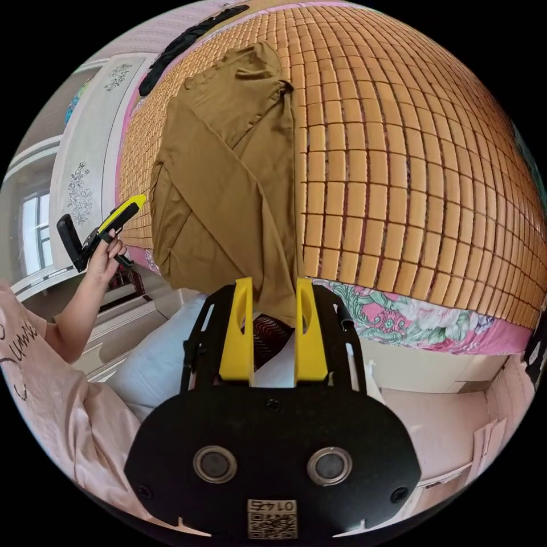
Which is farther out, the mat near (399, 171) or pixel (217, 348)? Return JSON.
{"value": "mat near (399, 171)"}
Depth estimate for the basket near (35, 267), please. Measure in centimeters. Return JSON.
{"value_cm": null}
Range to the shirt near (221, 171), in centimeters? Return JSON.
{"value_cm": 20.7}
